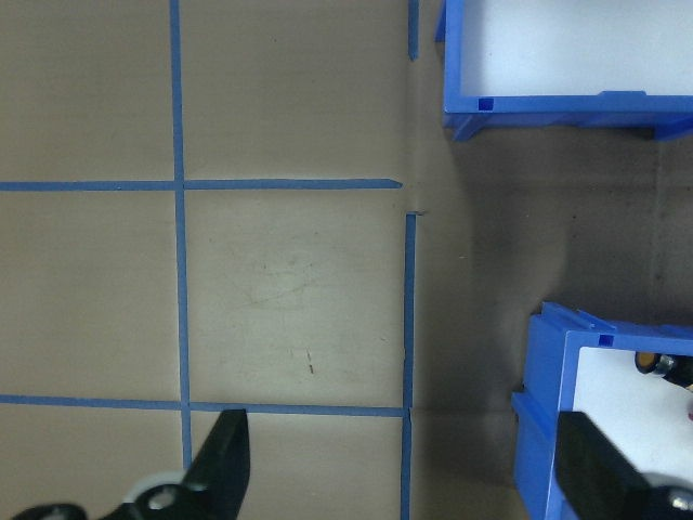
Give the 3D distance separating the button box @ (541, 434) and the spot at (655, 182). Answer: approx. 265 millimeters
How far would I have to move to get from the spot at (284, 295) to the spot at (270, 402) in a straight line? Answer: approx. 117 millimeters
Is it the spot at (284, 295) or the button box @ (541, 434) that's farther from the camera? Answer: the spot at (284, 295)
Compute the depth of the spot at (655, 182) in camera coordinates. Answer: approx. 479 millimeters
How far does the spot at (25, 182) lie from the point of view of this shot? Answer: approx. 530 millimeters
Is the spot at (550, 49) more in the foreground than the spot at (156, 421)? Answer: yep
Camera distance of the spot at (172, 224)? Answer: approx. 523 millimeters
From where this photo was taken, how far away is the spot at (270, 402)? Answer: approx. 533 millimeters
